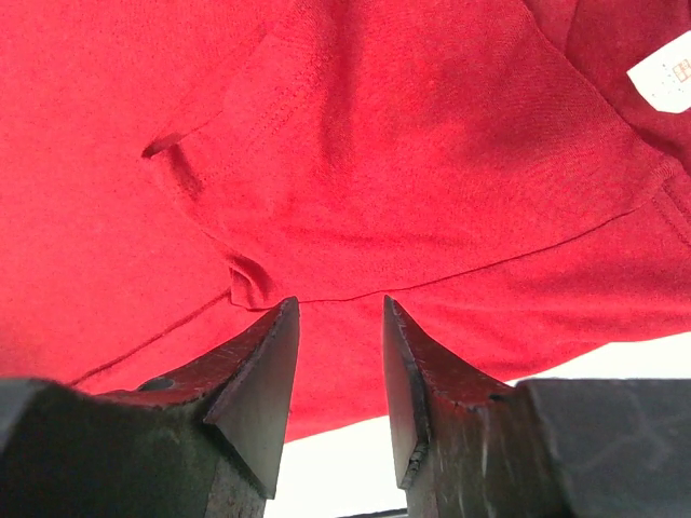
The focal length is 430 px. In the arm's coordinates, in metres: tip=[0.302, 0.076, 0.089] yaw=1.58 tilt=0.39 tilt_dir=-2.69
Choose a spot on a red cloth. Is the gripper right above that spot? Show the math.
Red cloth: at (447, 161)
Spot straight below the gripper: (370, 222)
Error right in the picture ≈ 0.034 m
Error up in the picture ≈ 0.033 m
Picture right, in the arm's axes = (cos(yaw), sin(yaw)) = (cos(1.58), sin(1.58)) = (-0.009, 1.000)
Picture up, in the arm's axes = (-sin(yaw), cos(yaw)) = (-1.000, -0.009)
Move = error right × picture right + error up × picture up = 0.034 × (-0.009, 1.000) + 0.033 × (-1.000, -0.009) = (-0.033, 0.034) m
Goal = tip + move = (0.302, 0.076) + (-0.033, 0.034) = (0.269, 0.110) m
Distance to move = √((-0.033)² + 0.034²) = 0.047 m
Lined up (within 0.02 m)? 0.047 ≥ 0.02, so no
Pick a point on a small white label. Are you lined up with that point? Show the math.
Small white label: at (661, 78)
Spot straight below the gripper: (370, 222)
Error right in the picture ≈ 0.109 m
Error up in the picture ≈ 0.070 m
Picture right, in the arm's axes = (cos(yaw), sin(yaw)) = (cos(1.58), sin(1.58)) = (-0.009, 1.000)
Picture up, in the arm's axes = (-sin(yaw), cos(yaw)) = (-1.000, -0.009)
Move = error right × picture right + error up × picture up = 0.109 × (-0.009, 1.000) + 0.070 × (-1.000, -0.009) = (-0.071, 0.108) m
Goal = tip + move = (0.302, 0.076) + (-0.071, 0.108) = (0.231, 0.184) m
Distance to move = √((-0.071)² + 0.108²) = 0.129 m
Lined up (within 0.02 m)? 0.129 ≥ 0.02, so no
